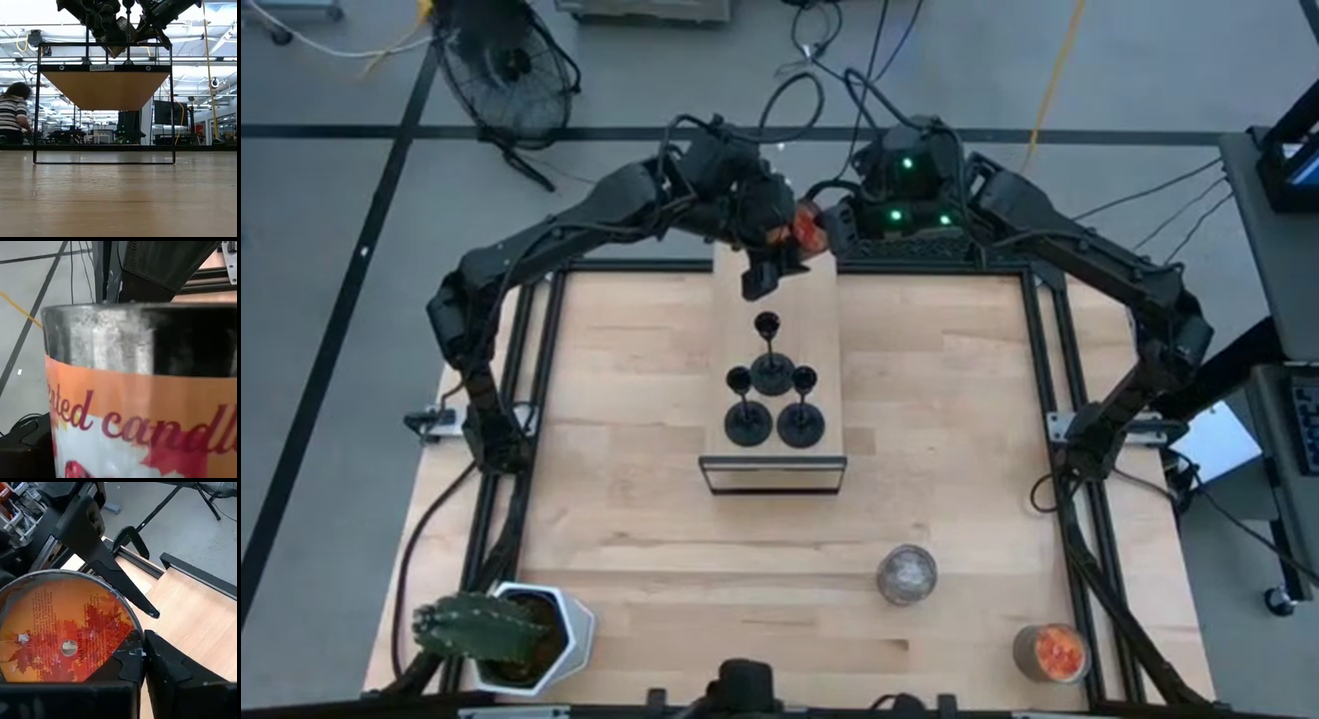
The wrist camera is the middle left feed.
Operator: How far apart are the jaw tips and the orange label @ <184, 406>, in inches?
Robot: 2.7 in
